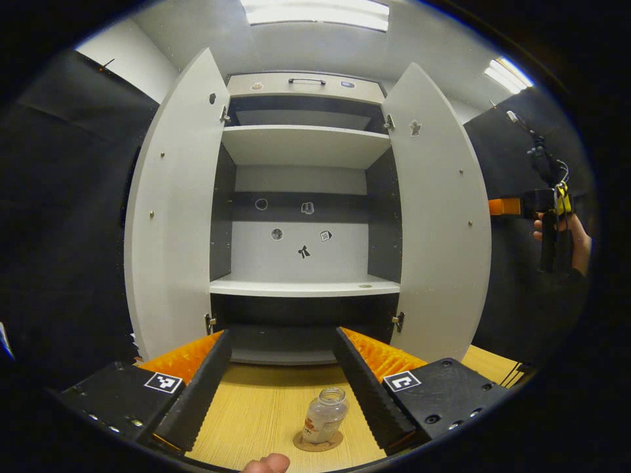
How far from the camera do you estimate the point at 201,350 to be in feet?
0.332

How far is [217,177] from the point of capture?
18.55 inches

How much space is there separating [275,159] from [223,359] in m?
0.662

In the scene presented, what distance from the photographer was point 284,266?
2.300 ft

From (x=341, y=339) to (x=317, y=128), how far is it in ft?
1.715

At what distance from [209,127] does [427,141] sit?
0.448 metres

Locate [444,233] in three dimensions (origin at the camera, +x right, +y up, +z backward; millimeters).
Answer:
(236, 7, -334)

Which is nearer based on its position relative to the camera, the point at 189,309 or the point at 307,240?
the point at 189,309

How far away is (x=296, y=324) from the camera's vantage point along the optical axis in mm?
678

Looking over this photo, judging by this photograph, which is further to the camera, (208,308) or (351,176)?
(351,176)

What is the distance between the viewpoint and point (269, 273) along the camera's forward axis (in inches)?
27.30

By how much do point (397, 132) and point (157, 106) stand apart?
1267 mm

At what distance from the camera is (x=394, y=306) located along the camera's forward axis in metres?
0.495

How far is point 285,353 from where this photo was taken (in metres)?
0.472

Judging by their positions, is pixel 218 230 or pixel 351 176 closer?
pixel 218 230

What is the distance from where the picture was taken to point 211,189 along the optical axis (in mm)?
409

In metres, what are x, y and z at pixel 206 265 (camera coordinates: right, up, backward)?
(-0.220, -0.068, -0.387)

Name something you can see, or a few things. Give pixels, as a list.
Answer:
- cabinet shelves [302, 286]
- wooden table [256, 407]
- round cork coaster [301, 442]
- small clear bottle [325, 415]
